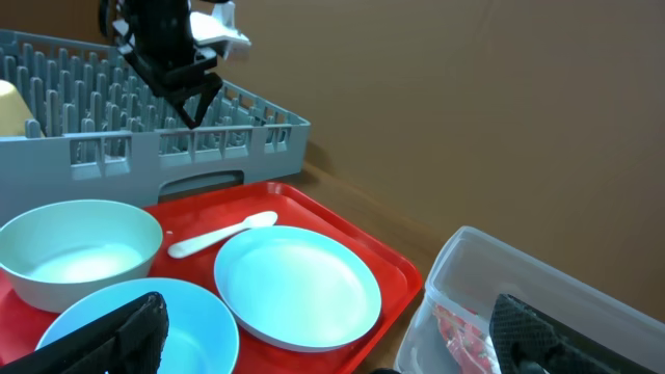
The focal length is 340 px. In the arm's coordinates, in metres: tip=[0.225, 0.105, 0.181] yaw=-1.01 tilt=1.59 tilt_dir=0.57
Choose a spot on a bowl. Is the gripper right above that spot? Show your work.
Bowl: at (79, 244)
Going straight down, the gripper lands: below the image
Offset right in the image ≈ -0.204 m
Offset up in the image ≈ 0.206 m
Image right, in the arm's axes = (cos(yaw), sin(yaw)) = (cos(-1.01), sin(-1.01)) = (0.532, -0.847)
Image up, in the arm's axes = (-sin(yaw), cos(yaw)) = (0.847, 0.532)
Move = offset right · image right + offset up · image up = -0.204 · (0.532, -0.847) + 0.206 · (0.847, 0.532) = (0.066, 0.282) m
Goal = tip + move = (0.225, 0.105) + (0.066, 0.282) = (0.291, 0.387) m
Length of the move = √(0.066² + 0.282²) = 0.290 m
Lined up (within 0.02 m)? 0.290 ≥ 0.02, so no
